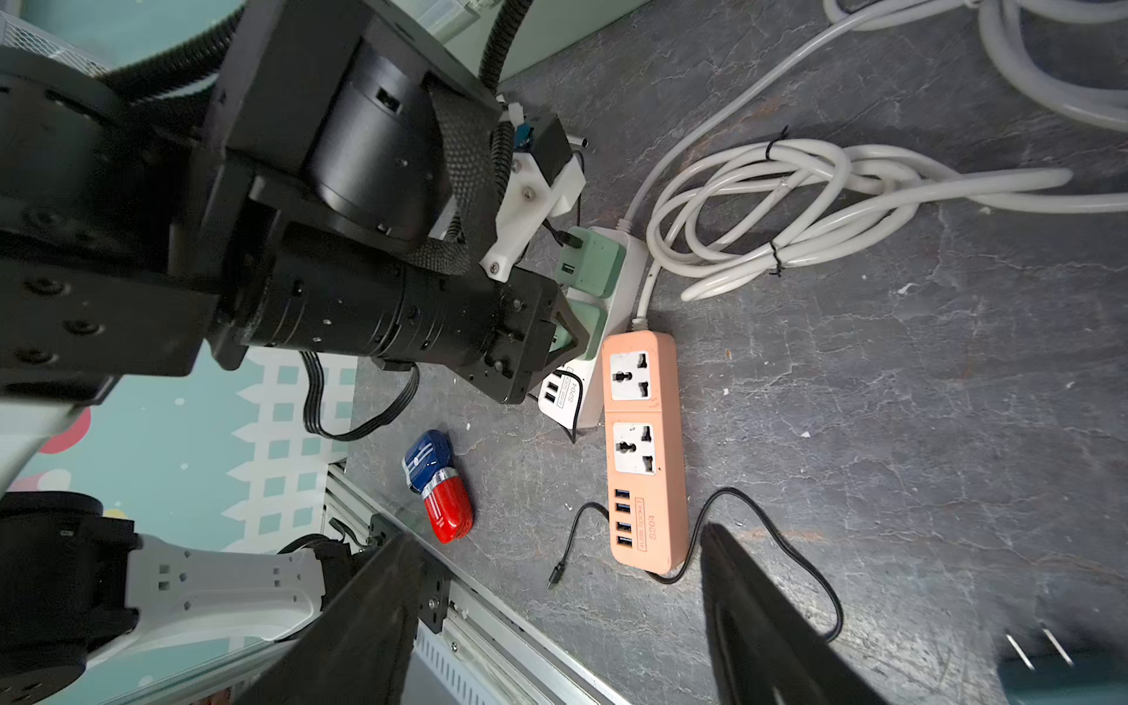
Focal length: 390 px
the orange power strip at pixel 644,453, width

5.6 centimeters

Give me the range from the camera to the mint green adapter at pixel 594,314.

Depth: 30.7 centimeters.

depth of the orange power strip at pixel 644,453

It's 28.5 centimeters away.

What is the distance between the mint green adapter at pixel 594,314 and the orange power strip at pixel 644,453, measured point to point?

roughly 10.3 centimeters

